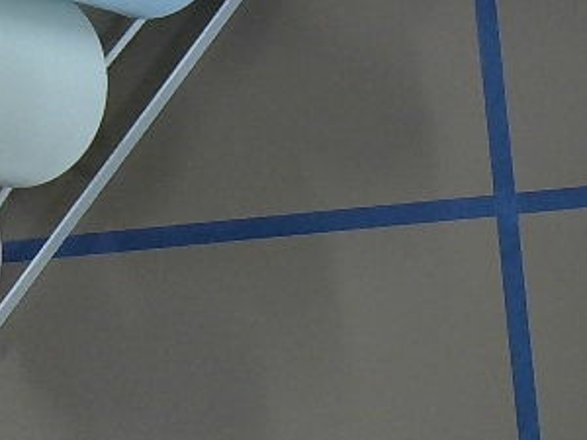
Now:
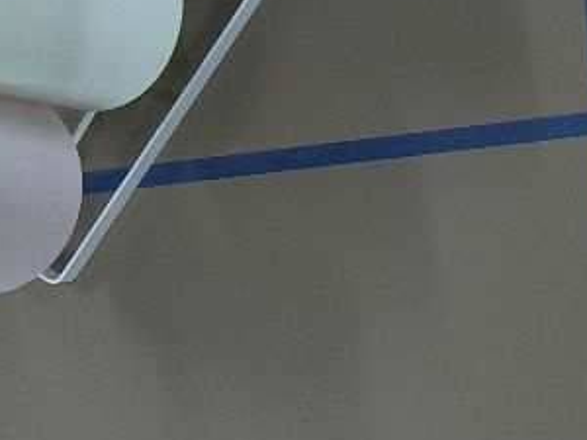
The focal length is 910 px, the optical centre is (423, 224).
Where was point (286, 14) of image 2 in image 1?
[205, 97]
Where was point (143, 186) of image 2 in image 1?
[59, 256]
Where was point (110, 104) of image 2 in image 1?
[33, 180]
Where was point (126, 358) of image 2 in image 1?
[35, 425]
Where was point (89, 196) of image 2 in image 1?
[8, 265]
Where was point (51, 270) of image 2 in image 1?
out of view
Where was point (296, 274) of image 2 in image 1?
[207, 344]
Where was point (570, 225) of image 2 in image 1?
[468, 300]
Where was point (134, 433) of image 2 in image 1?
out of view
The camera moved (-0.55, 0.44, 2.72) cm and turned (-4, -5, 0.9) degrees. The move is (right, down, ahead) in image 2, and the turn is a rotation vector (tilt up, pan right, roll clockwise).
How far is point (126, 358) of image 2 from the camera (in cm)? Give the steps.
Same point in image 1: (35, 425)
Lens distortion: small
Without the rotation = (35, 425) rotated by (4, 5, -0.9) degrees = (132, 359)
Parallax in x = 132 - 126 = 6 px, too small to triangulate
Depth by eye ≈ 41.6 cm
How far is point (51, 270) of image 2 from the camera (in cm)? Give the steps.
Same point in image 1: out of view, so can't triangulate
Depth by eye ≈ 41.6 cm
